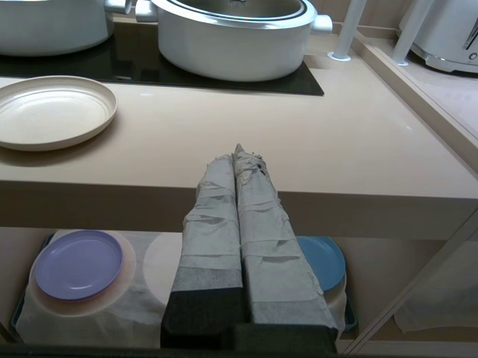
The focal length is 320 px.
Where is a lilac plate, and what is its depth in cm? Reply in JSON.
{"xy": [78, 264], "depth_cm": 75.3}
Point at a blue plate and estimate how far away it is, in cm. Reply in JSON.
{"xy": [322, 251], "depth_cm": 81.6}
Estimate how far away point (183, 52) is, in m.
0.594
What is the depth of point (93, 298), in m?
0.698
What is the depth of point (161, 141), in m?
0.456
